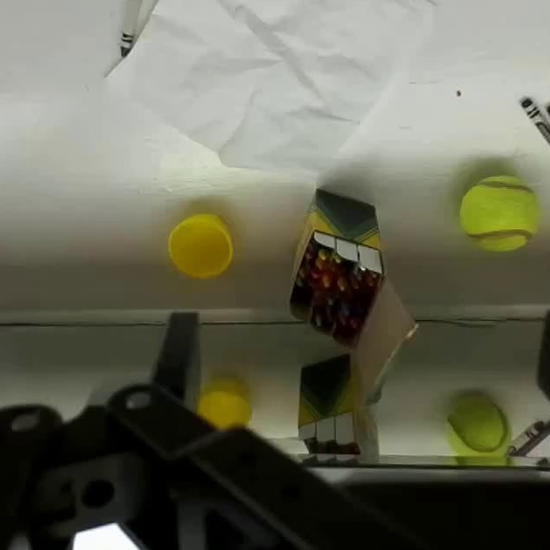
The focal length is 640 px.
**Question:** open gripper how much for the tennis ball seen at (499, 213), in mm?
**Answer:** 63mm

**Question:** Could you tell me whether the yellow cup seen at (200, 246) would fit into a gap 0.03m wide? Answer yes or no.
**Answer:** no

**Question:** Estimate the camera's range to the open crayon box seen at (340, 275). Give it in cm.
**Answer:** 49.7cm

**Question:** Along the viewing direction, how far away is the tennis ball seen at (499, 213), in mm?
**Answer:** 510mm

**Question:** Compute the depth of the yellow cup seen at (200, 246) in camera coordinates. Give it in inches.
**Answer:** 23.4in

